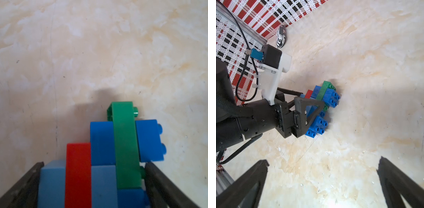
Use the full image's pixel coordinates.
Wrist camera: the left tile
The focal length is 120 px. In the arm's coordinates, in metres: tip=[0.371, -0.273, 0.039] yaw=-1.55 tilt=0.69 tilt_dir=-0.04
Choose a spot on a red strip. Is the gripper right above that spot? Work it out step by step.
Red strip: at (78, 171)
Going straight down, the gripper lands at: (92, 160)
Gap right in the image ≈ -0.011 m
Gap up in the image ≈ 0.004 m
Image right, in the arm's axes = (cos(yaw), sin(yaw)) = (cos(-1.55), sin(-1.55)) = (0.021, -1.000)
Image up, in the arm's axes = (-sin(yaw), cos(yaw)) = (1.000, 0.021)
Move = gap right · image right + gap up · image up = -0.011 · (0.021, -1.000) + 0.004 · (1.000, 0.021) = (0.004, 0.011) m
Goal = tip + move = (0.371, -0.273) + (0.004, 0.011) = (0.375, -0.262) m
Distance to move = √(0.004² + 0.011²) = 0.012 m
Lined up (within 0.02 m)? 0.012 < 0.02, so yes
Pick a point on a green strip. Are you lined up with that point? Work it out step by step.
Green strip: at (124, 140)
Going straight down, the gripper lands at: (92, 160)
Gap right in the image ≈ 0.021 m
Gap up in the image ≈ 0.022 m
Image right, in the arm's axes = (cos(yaw), sin(yaw)) = (cos(-1.55), sin(-1.55)) = (0.021, -1.000)
Image up, in the arm's axes = (-sin(yaw), cos(yaw)) = (1.000, 0.021)
Move = gap right · image right + gap up · image up = 0.021 · (0.021, -1.000) + 0.022 · (1.000, 0.021) = (0.022, -0.021) m
Goal = tip + move = (0.371, -0.273) + (0.022, -0.021) = (0.393, -0.294) m
Distance to move = √(0.022² + (-0.021)²) = 0.030 m
Lined up (within 0.02 m)? 0.030 ≥ 0.02, so no
